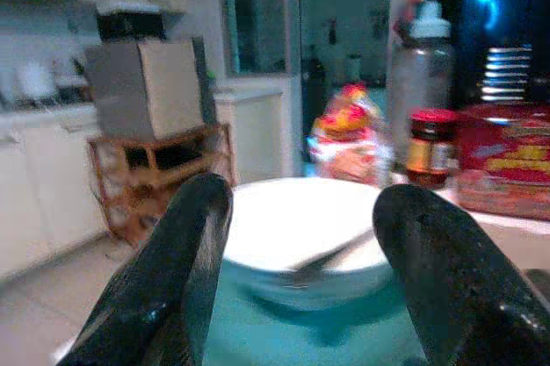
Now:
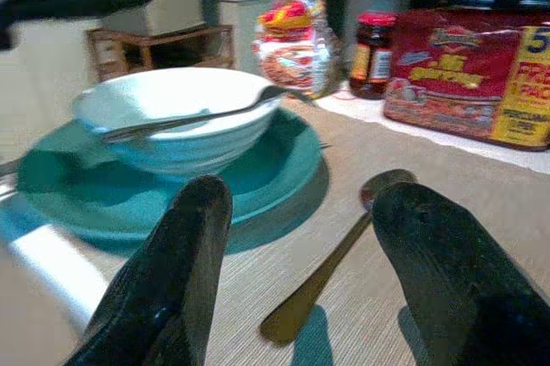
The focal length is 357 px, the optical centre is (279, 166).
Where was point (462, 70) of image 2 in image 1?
[545, 159]
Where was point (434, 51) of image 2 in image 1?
[512, 143]
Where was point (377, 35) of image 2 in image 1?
[432, 130]
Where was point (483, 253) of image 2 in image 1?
on the gripper
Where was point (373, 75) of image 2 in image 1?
[434, 167]
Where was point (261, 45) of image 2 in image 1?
[323, 148]
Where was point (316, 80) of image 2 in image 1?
[380, 176]
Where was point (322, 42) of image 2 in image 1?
[383, 141]
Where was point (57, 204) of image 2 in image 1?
[207, 359]
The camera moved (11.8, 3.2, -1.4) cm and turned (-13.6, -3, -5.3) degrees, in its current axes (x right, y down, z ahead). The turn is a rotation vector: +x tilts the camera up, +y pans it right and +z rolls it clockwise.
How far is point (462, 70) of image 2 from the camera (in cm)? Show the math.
Same point in image 1: (545, 159)
Lens distortion: small
Corrected for the turn = (545, 159) rotated by (13.6, 3, 5.3) degrees = (586, 98)
Disparity in x = 586 - 462 = 124 px
Pixels from centre = 586 - 279 = 307 px
Depth = (focal length * move right - pixels from centre * move ahead) / disparity = (357 * 11.8 - 307 * (-1.4)) / 124 = (4212.6 - (-429.8)) / 124 = 4642.4 / 124 = 37.4 cm
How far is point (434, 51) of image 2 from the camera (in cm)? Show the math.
Same point in image 1: (512, 143)
Lens distortion: small
Corrected for the turn = (512, 143) rotated by (13.6, 3, 5.3) degrees = (555, 77)
Disparity in x = 555 - 434 = 121 px
Pixels from centre = 555 - 279 = 276 px
Depth = (focal length * move right - pixels from centre * move ahead) / disparity = (357 * 11.8 - 276 * (-1.4)) / 121 = (4212.6 - (-386.4)) / 121 = 4599 / 121 = 38.0 cm
